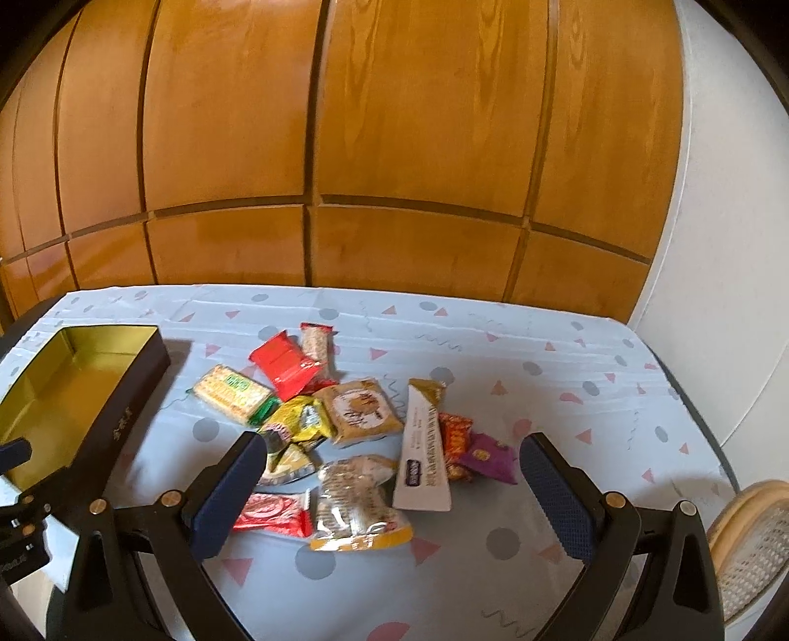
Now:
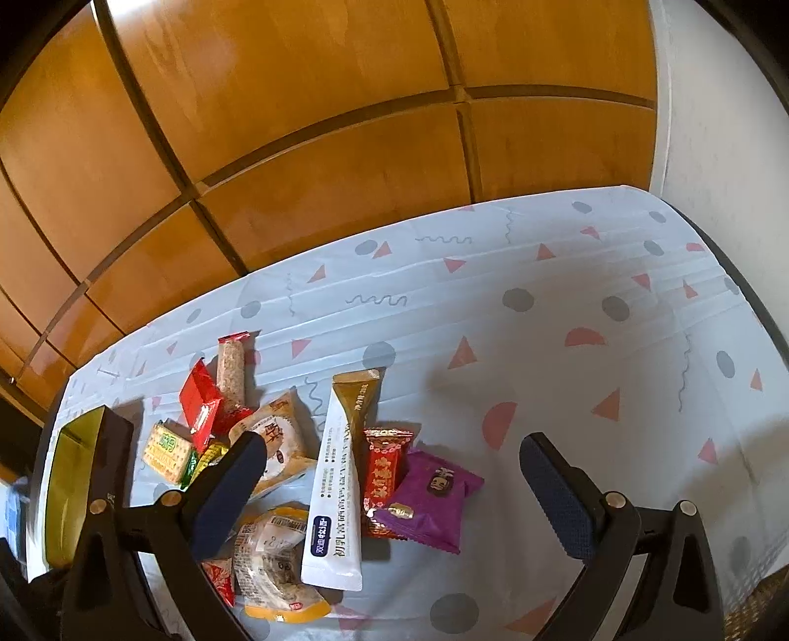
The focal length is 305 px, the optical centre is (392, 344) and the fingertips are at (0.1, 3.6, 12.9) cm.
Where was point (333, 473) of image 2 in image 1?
[421, 434]
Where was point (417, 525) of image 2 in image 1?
[491, 465]
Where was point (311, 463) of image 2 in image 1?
[399, 427]
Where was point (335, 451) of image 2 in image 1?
[421, 421]
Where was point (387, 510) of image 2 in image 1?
[472, 454]
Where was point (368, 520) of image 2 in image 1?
[448, 466]
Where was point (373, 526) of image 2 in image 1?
[451, 470]
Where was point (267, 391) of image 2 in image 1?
[347, 375]
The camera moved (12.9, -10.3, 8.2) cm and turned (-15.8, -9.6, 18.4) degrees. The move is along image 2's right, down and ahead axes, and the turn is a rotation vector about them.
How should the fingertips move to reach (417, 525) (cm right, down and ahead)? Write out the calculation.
Same point in image 1: (491, 465)
Lens distortion: significant, but it mostly cancels in the depth
With the camera's turn undone = (491, 465) rotated by (15.8, 9.6, -18.4) degrees = (565, 336)
Shift in y = 336 - 525 = -189 px
Pixels from centre = 336 - 344 = -8 px
Depth = (focal length * move down - pixels from centre * move ahead) / shift = (305 * (-10.3) - (-8) * 8.2) / (-189) = (-3141.5 - (-65.6)) / (-189) = -3075.9 / (-189) = 16.3 cm
Right of the camera ≈ 1.5 cm
Down from the camera ≈ 11.1 cm
Offset = (right, down, depth) - fingertips = (1.5, 11.1, 16.3) - (0.1, 3.6, 12.9) = (1.4, 7.5, 3.4) cm
Between the fingers? no
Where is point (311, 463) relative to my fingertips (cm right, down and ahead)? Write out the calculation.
Same point in image 1: (399, 427)
Lens distortion: small
With the camera's turn undone = (399, 427) rotated by (15.8, 9.6, -18.4) degrees = (462, 329)
Shift in x = 462 - 311 = 151 px
Pixels from centre = 462 - 392 = 70 px
Depth = (focal length * move right - pixels from centre * move ahead) / shift = (305 * 12.9 - 70 * 8.2) / 151 = (3934.5 - 574) / 151 = 3360.5 / 151 = 22.3 cm
Right of the camera ≈ -6.4 cm
Down from the camera ≈ 9.5 cm
Offset = (right, down, depth) - fingertips = (-6.4, 9.5, 22.3) - (0.1, 3.6, 12.9) = (-6.5, 5.9, 9.4) cm
Between the fingers? no
